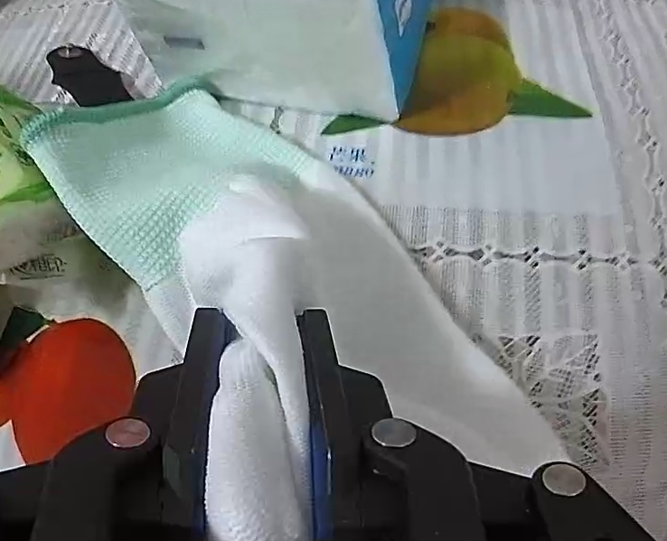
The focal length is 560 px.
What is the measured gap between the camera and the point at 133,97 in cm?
19.3

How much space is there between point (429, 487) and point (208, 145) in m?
0.125

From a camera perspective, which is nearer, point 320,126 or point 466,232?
point 466,232

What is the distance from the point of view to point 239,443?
0.283ft

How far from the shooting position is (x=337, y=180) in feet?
0.524

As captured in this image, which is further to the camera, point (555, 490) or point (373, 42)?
point (373, 42)

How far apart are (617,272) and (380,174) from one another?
0.251ft

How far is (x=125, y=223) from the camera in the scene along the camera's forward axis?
0.452 ft

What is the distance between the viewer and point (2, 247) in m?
0.129

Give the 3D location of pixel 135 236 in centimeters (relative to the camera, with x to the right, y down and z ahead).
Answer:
(-5.2, -0.8, 13.9)

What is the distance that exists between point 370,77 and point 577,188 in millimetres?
71

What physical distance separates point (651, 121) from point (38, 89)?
0.241 metres

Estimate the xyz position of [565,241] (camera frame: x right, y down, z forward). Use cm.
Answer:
(6.6, -0.6, 14.9)

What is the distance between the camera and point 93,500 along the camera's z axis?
0.063 meters

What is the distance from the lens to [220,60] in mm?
167

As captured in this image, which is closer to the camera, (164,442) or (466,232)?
(164,442)

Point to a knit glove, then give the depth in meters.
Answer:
(248,221), 0.132 meters

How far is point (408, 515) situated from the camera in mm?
67
